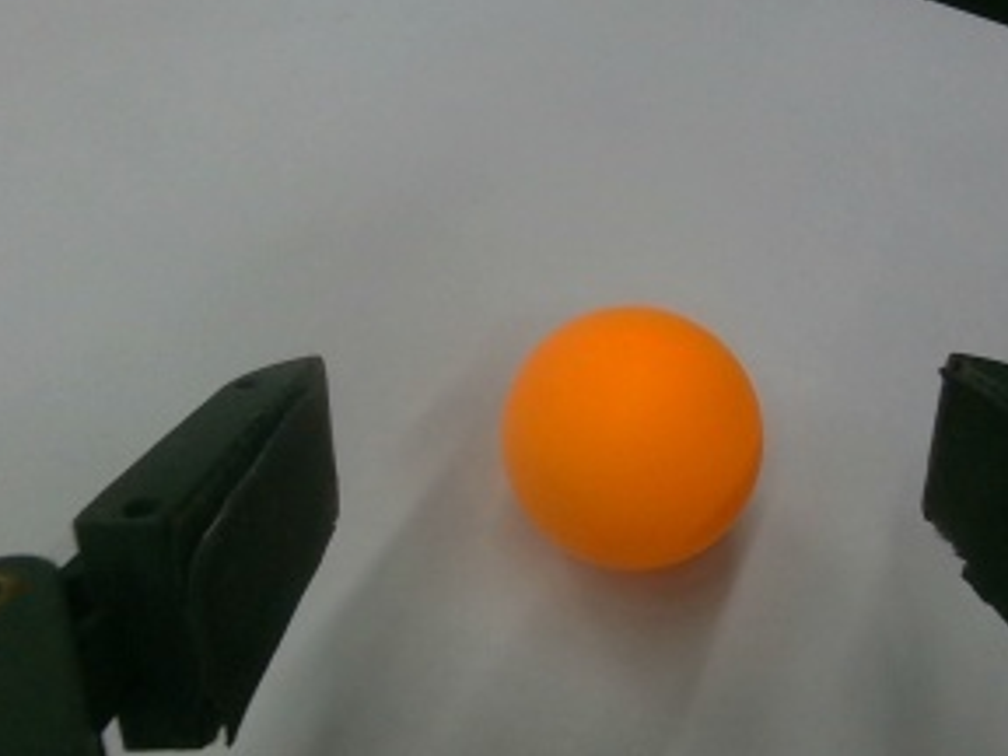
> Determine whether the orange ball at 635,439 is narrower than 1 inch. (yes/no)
No
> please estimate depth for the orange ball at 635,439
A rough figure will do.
Approx. 4 inches
